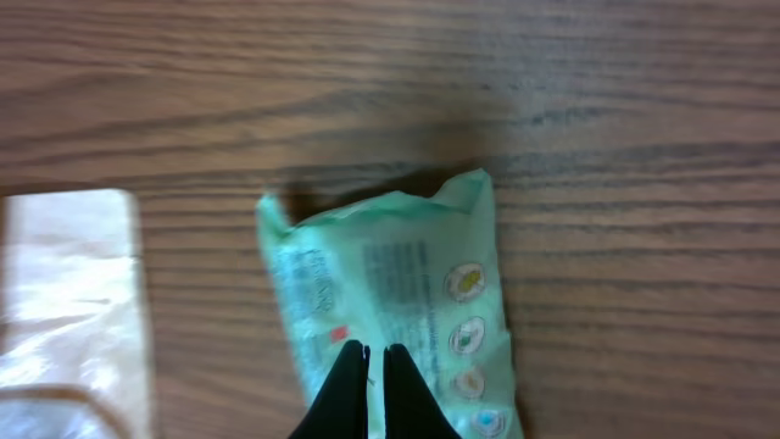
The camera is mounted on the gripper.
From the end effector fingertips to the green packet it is 37 millimetres.
